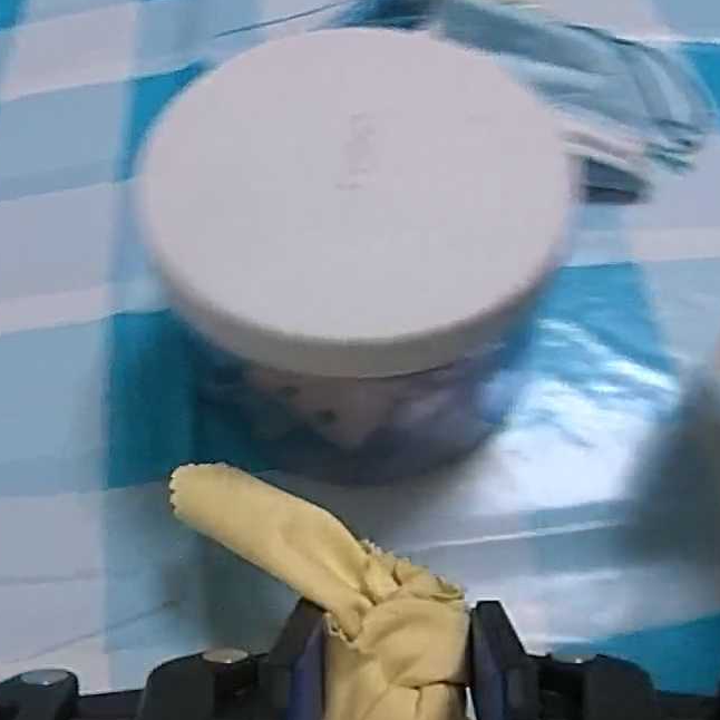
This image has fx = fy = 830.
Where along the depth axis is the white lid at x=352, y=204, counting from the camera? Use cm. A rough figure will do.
Close to 17 cm.
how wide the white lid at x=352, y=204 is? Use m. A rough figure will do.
My estimate is 0.09 m.
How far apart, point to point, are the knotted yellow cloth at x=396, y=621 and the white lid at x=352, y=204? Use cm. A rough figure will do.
Around 9 cm, point to point.
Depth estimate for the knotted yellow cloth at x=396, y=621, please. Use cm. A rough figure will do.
14 cm from the camera.
